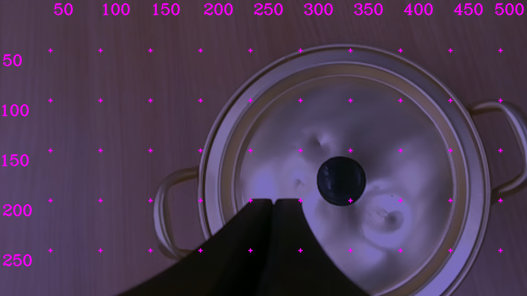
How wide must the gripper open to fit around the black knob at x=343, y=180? 0.03 m
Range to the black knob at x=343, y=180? 0.22 m
